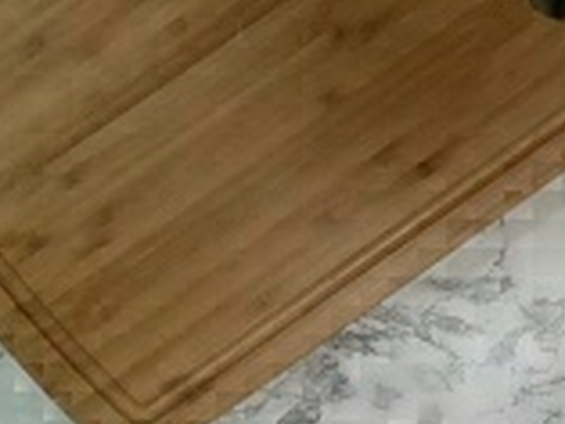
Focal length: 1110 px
Q1. Range to the surface at (91, 113)? Give it in inches.
A1. 20.5 inches.

Q2. How far is the surface at (152, 357) located from the surface at (260, 350)? Give it in inches.
A2. 1.9 inches.

Q3. I want to know how far the surface at (224, 66) is from the camera. Give it in inches.
A3. 20.2 inches.

Q4. Distance of the surface at (397, 217) from the lens? Give it in inches.
A4. 19.5 inches.

Q5. distance camera the surface at (152, 357)
Give it in inches.
A5. 20.0 inches.

Q6. How far does the surface at (260, 350) lie from the point of view of this shot? Give it in inches.
A6. 19.8 inches.

Q7. how far is it the surface at (397, 217) to the surface at (224, 66)
Give it in inches.
A7. 4.1 inches.

